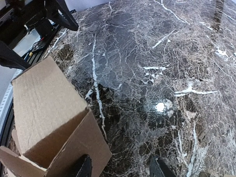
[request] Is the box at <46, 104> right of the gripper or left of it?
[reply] left
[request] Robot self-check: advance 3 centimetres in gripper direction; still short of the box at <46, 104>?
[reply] no
